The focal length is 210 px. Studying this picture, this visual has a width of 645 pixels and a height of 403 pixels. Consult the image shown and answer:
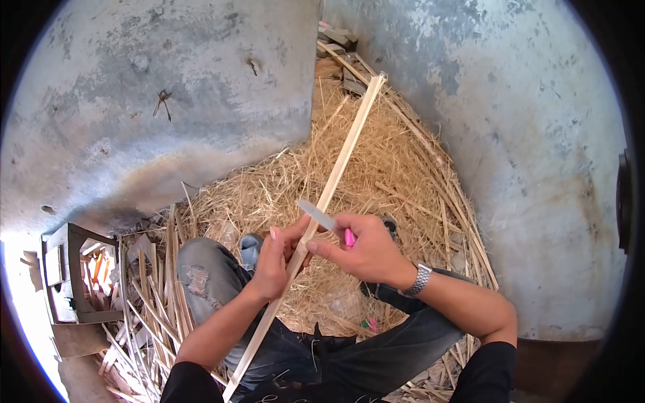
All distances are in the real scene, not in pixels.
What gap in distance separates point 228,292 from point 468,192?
1.117 meters

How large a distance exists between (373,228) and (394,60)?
3.950 ft

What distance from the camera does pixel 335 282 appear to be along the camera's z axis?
0.749 metres

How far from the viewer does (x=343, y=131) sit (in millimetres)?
865

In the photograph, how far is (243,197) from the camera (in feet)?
2.700

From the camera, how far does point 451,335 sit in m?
0.266

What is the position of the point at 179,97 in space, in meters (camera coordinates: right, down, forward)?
(-0.353, -0.271, 0.404)

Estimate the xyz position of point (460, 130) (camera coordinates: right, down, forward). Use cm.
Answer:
(71.0, -34.7, 79.0)

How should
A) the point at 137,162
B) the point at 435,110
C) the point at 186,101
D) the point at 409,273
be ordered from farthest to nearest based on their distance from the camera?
the point at 435,110 > the point at 137,162 > the point at 186,101 > the point at 409,273

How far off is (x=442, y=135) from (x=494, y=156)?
33.3 centimetres

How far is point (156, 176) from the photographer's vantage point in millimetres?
611

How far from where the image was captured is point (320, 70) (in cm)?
113.2

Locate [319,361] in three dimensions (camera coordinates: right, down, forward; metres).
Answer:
(0.011, 0.405, 0.409)

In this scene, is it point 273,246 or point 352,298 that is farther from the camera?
point 352,298

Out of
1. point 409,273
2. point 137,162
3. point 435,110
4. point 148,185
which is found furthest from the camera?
point 435,110

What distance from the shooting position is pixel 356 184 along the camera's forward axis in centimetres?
85.3

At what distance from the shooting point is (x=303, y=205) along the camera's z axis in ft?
0.856

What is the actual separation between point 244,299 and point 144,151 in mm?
575

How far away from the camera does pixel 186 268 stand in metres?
0.310

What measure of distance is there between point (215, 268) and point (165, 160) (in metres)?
0.492

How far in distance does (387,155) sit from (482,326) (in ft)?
2.576

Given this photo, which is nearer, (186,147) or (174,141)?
(174,141)

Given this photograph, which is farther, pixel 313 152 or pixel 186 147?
pixel 313 152
